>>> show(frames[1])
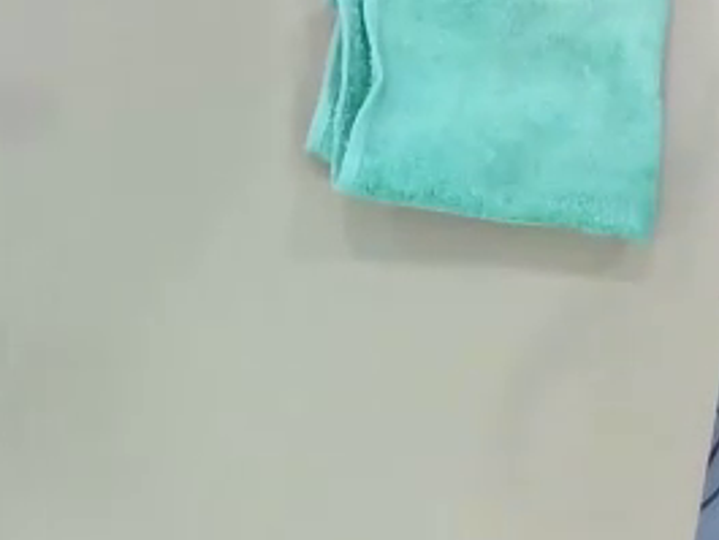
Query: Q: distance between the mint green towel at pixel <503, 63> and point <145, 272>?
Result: It's about 21.4 cm.
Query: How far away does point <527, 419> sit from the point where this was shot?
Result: It's roughly 49.3 cm from the lens.
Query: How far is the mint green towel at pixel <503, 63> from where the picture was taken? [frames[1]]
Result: Roughly 48.7 cm.
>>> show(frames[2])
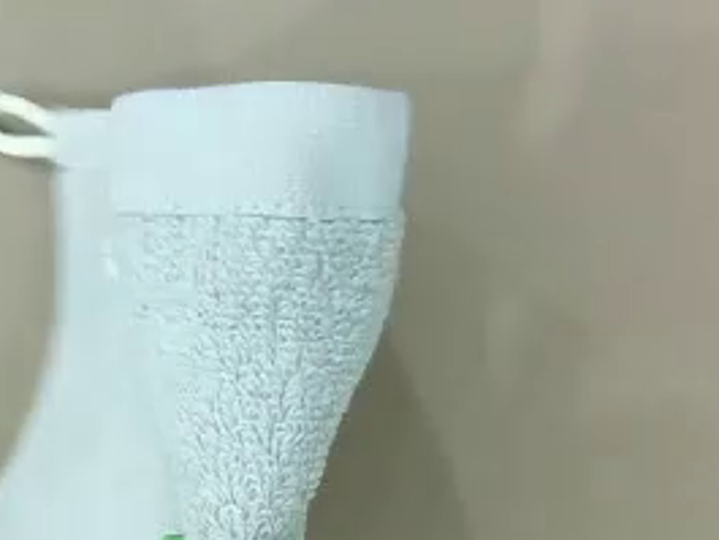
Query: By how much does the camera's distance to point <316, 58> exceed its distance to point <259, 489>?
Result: 16.0 cm, approximately.
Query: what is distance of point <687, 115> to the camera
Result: It's roughly 27.9 cm from the lens.
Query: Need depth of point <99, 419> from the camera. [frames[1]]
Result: The camera is 49.7 cm from point <99, 419>.
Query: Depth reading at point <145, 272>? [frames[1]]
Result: 50.7 cm or so.
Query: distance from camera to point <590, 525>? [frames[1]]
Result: Its depth is about 48.4 cm.
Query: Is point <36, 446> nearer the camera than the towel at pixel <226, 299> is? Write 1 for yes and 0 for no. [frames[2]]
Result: 0
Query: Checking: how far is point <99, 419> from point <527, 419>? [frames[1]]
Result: Around 22.2 cm.
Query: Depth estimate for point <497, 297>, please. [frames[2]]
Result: It's about 28.2 cm away.
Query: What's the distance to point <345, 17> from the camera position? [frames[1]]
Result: Roughly 49.9 cm.
